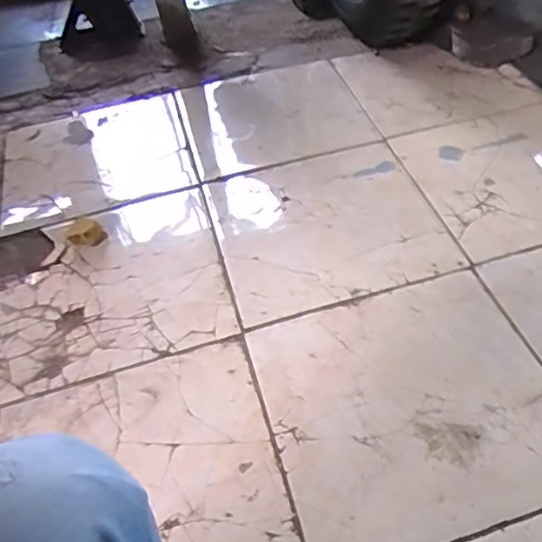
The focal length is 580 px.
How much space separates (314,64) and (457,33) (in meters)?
0.360

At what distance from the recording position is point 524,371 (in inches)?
31.70

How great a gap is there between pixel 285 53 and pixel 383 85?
32.5 centimetres

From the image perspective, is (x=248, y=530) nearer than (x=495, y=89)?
Yes

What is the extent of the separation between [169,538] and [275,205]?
63.4 centimetres

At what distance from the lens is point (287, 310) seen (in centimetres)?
94.8

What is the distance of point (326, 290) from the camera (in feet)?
3.163

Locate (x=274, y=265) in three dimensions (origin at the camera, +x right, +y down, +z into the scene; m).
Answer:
(0.008, -0.009, 1.017)

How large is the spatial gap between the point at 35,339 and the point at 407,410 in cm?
60.3

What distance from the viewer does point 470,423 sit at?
2.507ft

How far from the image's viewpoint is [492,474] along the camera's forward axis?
70.9 centimetres

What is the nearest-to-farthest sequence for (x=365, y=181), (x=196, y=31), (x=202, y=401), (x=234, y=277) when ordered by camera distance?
(x=202, y=401), (x=234, y=277), (x=365, y=181), (x=196, y=31)

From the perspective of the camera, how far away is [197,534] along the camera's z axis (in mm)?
714

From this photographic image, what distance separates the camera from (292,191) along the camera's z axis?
114.9 centimetres

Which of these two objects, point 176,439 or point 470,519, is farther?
point 176,439

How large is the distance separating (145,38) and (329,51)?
0.505m

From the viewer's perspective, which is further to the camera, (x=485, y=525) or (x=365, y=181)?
(x=365, y=181)

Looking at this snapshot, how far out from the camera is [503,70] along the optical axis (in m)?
1.367

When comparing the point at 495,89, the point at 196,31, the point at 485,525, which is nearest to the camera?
the point at 485,525

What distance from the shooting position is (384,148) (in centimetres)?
122.8

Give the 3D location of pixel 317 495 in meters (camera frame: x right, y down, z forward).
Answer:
(0.059, 0.285, 0.726)

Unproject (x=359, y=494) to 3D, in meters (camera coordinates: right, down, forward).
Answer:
(0.111, 0.283, 0.717)

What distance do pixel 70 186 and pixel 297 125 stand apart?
1.703 ft
